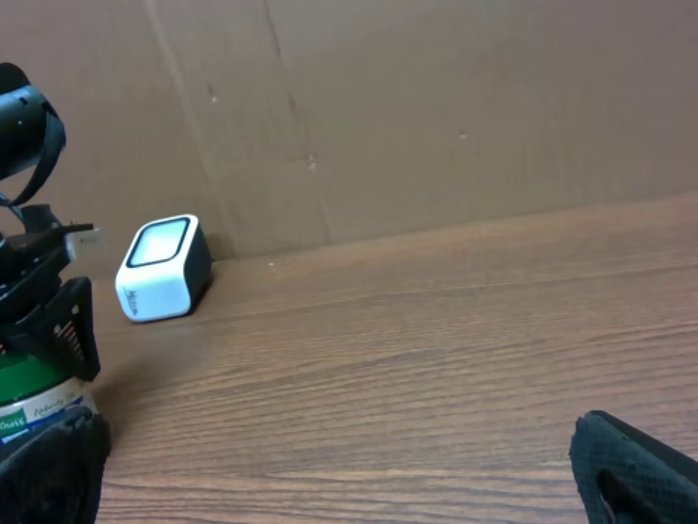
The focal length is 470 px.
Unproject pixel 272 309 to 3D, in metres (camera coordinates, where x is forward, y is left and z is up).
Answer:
(0.533, 0.086, -0.053)

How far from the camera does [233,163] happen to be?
2.074 feet

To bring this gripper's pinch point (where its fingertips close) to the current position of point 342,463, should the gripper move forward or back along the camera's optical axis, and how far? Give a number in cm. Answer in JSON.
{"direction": "forward", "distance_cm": 22.4}

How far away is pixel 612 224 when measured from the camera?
0.52 metres

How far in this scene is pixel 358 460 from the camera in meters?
0.32

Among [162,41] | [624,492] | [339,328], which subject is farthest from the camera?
[162,41]

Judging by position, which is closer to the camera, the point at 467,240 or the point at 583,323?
the point at 583,323

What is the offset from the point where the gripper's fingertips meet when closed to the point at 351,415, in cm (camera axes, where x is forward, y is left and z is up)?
(26.2, -0.2, -8.2)

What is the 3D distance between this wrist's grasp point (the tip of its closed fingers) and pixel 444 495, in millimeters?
221

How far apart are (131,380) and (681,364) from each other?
475 mm

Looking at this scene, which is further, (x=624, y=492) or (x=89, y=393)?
(x=89, y=393)

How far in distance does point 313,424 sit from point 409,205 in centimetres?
34.3

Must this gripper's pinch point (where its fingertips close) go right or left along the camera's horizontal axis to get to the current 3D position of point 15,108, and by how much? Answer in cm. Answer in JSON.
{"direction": "left", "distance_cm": 22.7}

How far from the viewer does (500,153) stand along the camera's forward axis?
0.57m

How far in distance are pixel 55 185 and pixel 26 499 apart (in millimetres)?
756

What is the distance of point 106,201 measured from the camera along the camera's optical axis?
2.282ft

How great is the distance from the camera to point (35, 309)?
0.32 meters

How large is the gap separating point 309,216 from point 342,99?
163 mm

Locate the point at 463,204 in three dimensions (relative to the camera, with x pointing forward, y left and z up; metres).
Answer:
(0.606, -0.147, 0.074)

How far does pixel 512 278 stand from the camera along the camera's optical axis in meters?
0.47

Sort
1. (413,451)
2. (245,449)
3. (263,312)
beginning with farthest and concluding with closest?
1. (263,312)
2. (245,449)
3. (413,451)

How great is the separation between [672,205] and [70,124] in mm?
772

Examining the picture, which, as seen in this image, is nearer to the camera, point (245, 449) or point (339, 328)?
point (245, 449)

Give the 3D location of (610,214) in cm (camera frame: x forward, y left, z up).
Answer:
(54.6, -30.4, 5.5)

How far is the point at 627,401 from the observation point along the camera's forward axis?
310mm

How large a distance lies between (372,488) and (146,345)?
33.5cm

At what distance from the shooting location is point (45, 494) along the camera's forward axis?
0.241 ft
